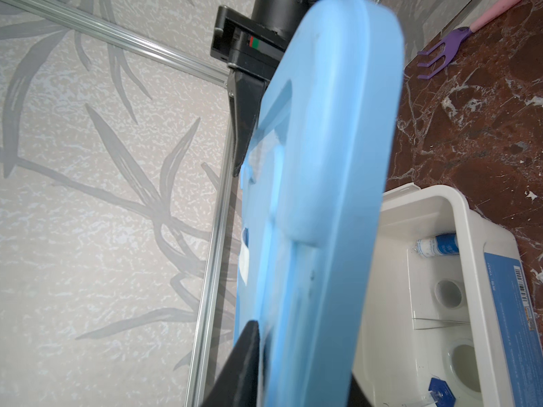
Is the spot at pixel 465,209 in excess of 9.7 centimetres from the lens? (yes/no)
Yes
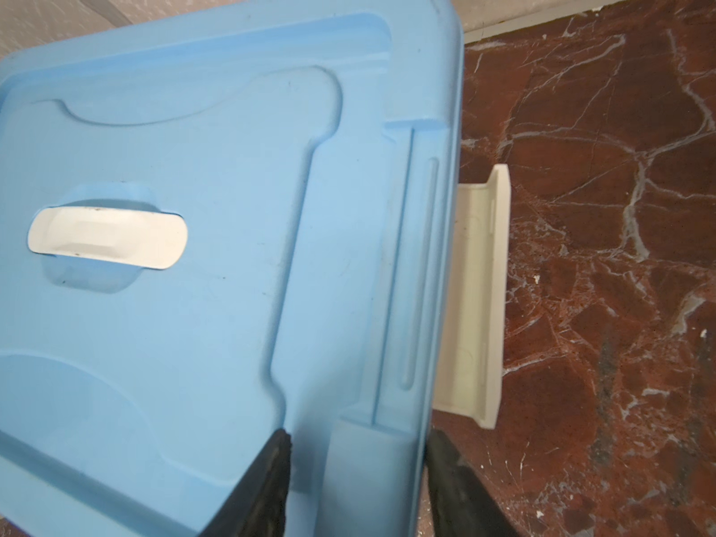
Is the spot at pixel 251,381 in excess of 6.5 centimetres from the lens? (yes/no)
Yes
